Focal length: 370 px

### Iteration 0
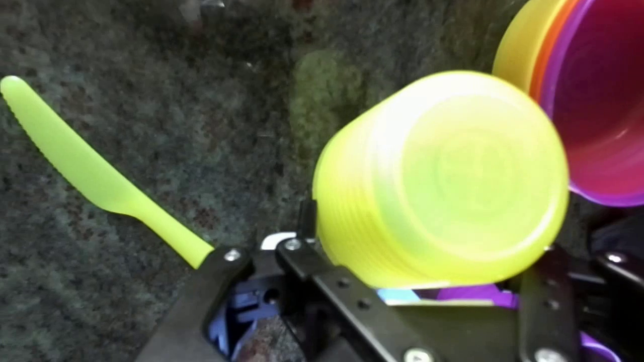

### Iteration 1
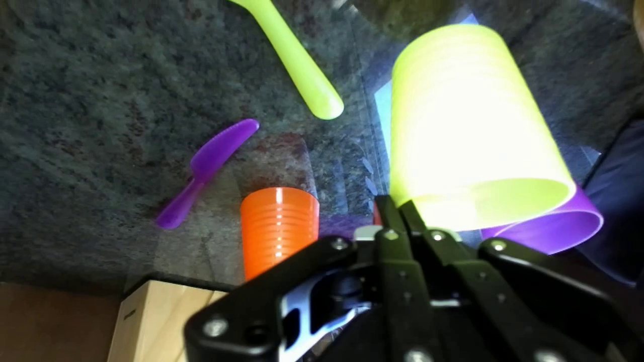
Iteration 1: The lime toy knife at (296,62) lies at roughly 21.7 cm from the camera.
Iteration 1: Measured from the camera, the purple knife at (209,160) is 28.9 cm away.
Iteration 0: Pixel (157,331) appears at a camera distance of 8.4 cm.
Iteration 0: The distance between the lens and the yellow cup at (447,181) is 11.0 cm.
